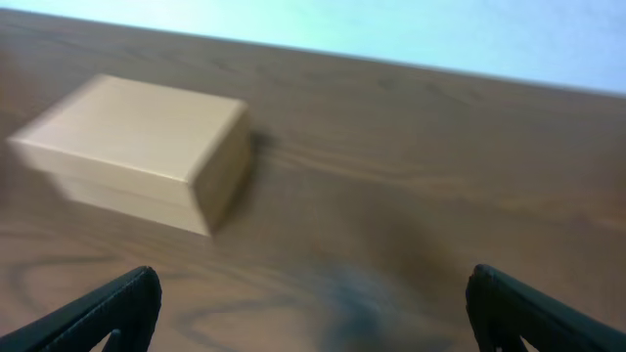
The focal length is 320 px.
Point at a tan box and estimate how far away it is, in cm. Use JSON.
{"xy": [138, 146], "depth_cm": 31.7}
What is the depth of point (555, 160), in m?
0.475
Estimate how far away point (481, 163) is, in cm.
46.5
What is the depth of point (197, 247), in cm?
35.9
